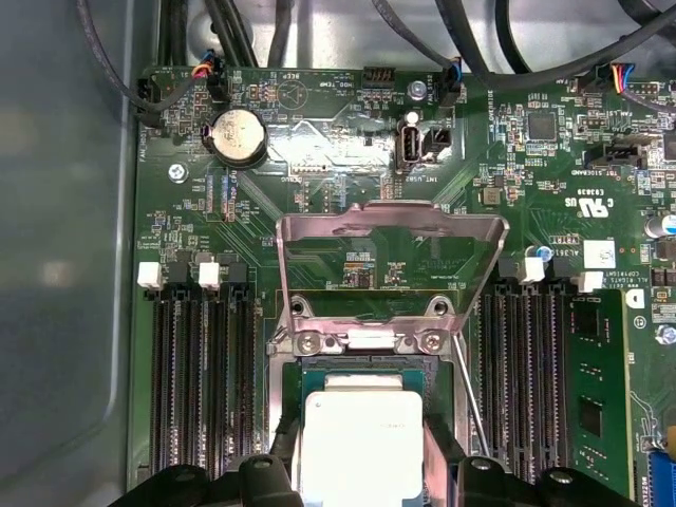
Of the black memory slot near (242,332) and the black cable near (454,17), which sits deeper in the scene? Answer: Looks like the black memory slot.
